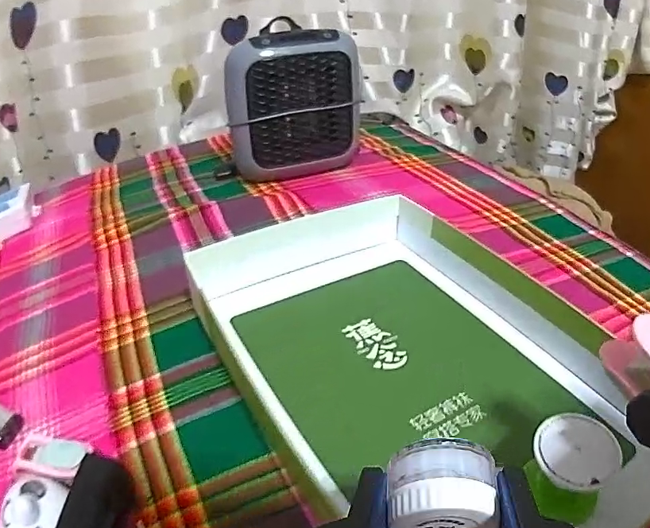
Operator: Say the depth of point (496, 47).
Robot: 770 millimetres
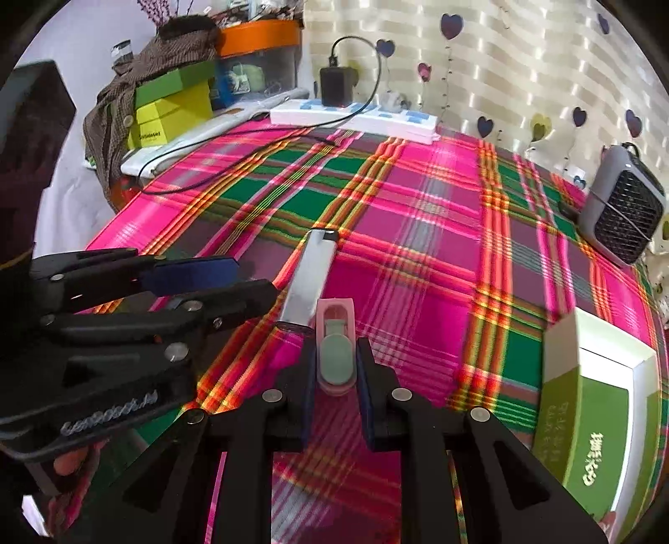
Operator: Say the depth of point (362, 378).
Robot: 92 millimetres
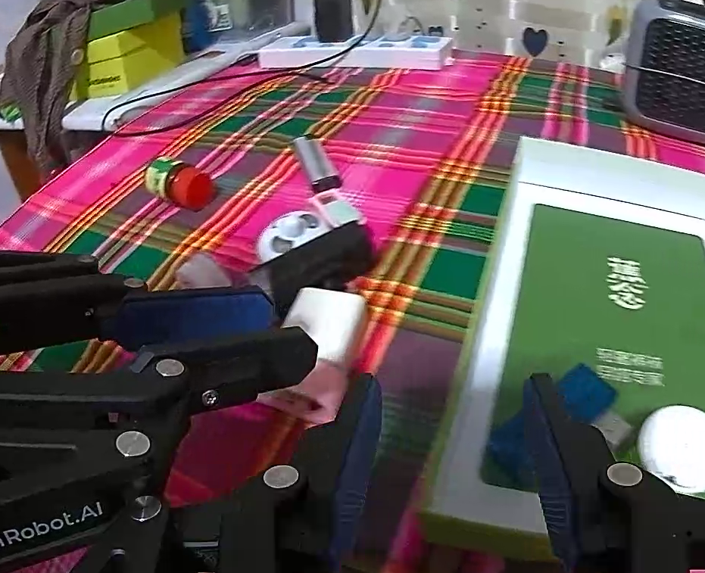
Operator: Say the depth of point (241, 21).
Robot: 739 millimetres
